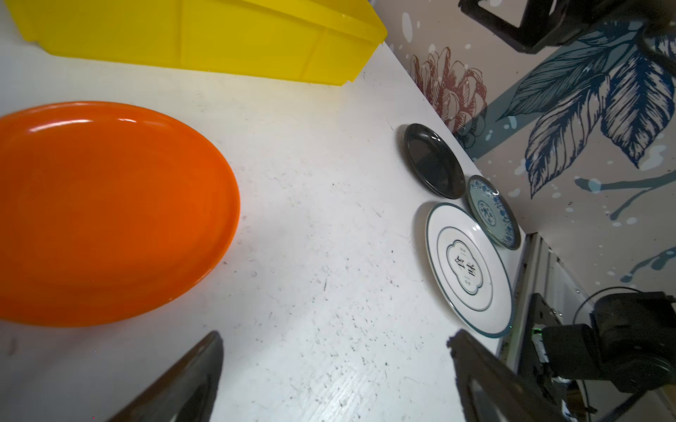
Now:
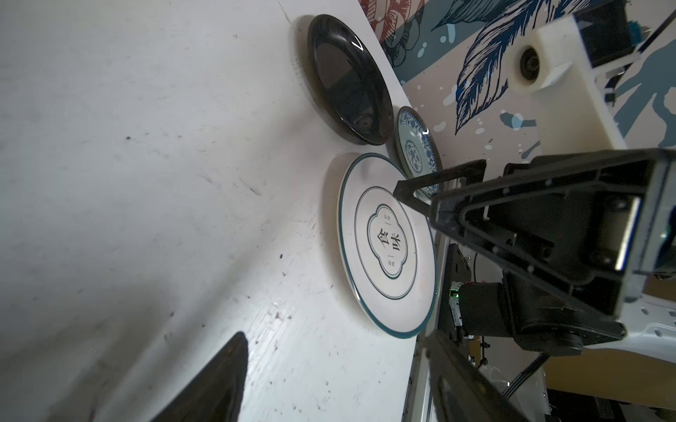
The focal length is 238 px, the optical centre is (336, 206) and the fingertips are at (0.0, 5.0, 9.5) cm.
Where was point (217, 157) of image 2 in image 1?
[362, 196]
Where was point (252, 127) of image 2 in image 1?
[377, 183]
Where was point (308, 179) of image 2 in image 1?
[405, 213]
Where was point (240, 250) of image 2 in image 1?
[372, 241]
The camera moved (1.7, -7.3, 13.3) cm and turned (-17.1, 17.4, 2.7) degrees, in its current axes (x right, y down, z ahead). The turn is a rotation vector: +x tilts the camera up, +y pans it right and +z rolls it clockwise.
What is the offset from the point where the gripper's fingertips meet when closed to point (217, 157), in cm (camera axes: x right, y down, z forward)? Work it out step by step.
Match in image 1: (362, 196)
Lens distortion: small
With the camera's turn undone = (362, 196) rotated by (17.1, -17.4, -2.7) degrees = (285, 121)
Disparity in x = 285 − 217 = 68 px
Pixels from centre = 285 − 336 = -51 px
Depth = (focal length × move right − pixels from centre × move ahead) / disparity = (238 × 1.7 − (-51) × 13.3) / 68 = (404.6 − (-678.3)) / 68 = 1082.9 / 68 = 15.9 cm
Right of the camera ≈ -8.0 cm
Down from the camera ≈ -3.1 cm
From the fingertips = (right, down, depth) − fingertips = (-8.0, -3.1, 15.9) − (0.0, 5.0, 9.5) = (-8.0, -8.1, 6.4) cm
Is that point where the fingertips would close? no
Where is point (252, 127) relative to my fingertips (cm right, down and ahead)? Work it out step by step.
Match in image 1: (377, 183)
Lens distortion: small
With the camera's turn undone = (377, 183) rotated by (17.1, -17.4, -2.7) degrees = (301, 106)
Disparity in x = 301 − 252 = 49 px
Pixels from centre = 301 − 336 = -35 px
Depth = (focal length × move right − pixels from centre × move ahead) / disparity = (238 × 1.7 − (-35) × 13.3) / 49 = (404.6 − (-465.5)) / 49 = 870.1 / 49 = 17.8 cm
Right of the camera ≈ -6.3 cm
Down from the camera ≈ -5.5 cm
From the fingertips = (right, down, depth) − fingertips = (-6.3, -5.5, 17.8) − (0.0, 5.0, 9.5) = (-6.3, -10.5, 8.3) cm
Is that point where the fingertips would close? no
